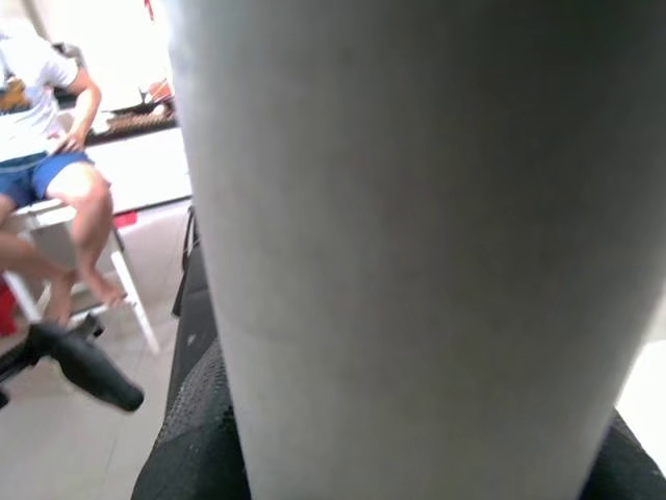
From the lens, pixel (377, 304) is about 47 mm away.
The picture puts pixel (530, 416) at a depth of 53 mm.
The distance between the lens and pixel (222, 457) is 63 mm.
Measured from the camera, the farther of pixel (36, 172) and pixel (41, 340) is pixel (36, 172).
